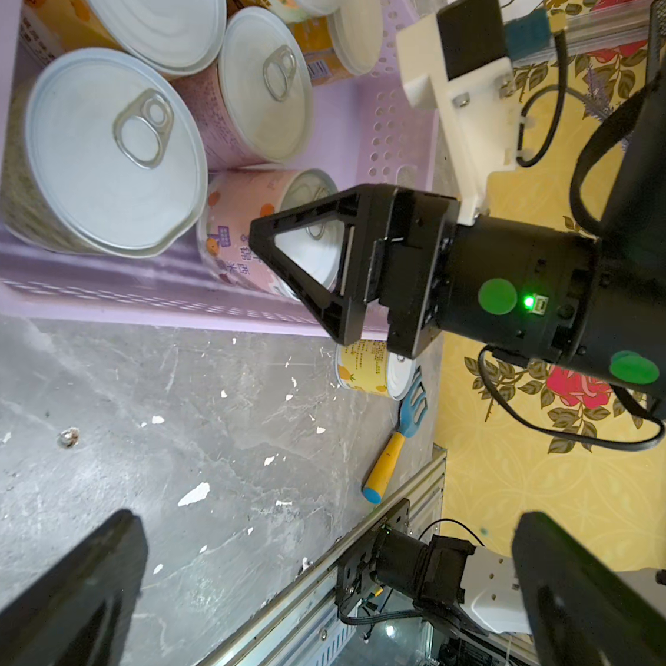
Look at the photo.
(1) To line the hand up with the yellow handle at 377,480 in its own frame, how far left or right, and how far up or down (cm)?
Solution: 7.0 cm to the right, 32.4 cm down
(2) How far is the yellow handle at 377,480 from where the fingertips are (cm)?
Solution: 44.5 cm
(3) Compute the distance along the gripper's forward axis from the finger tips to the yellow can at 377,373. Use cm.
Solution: 26.6 cm
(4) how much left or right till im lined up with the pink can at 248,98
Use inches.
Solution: 1.6 in to the left
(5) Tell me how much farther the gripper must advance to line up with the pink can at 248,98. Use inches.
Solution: 7.0 in
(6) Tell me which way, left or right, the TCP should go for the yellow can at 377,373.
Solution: right
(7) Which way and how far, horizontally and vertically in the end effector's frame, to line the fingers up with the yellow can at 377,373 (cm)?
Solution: 5.5 cm to the right, 14.5 cm down
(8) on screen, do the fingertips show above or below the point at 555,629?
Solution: above
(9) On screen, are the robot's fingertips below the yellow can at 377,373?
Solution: yes
